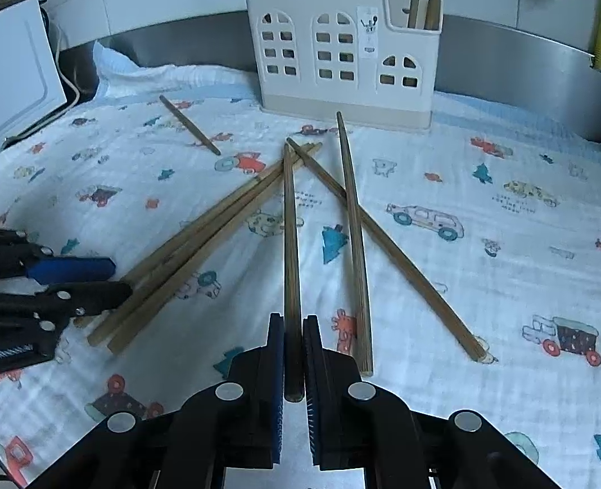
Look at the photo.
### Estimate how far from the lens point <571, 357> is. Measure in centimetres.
14.0 cm

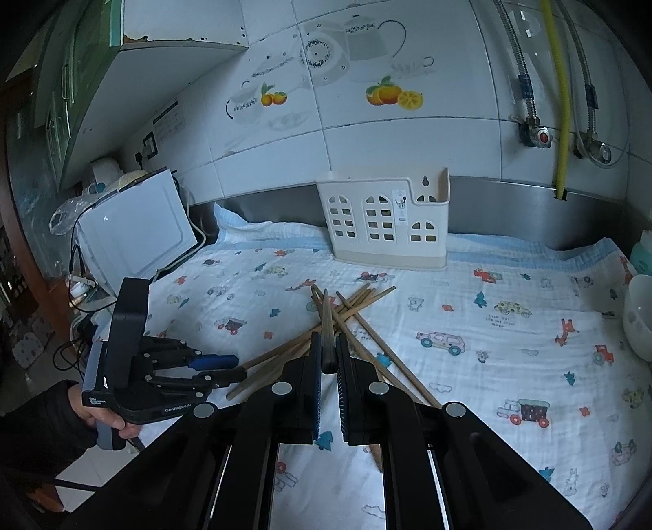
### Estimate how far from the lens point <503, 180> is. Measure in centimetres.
32.9 cm

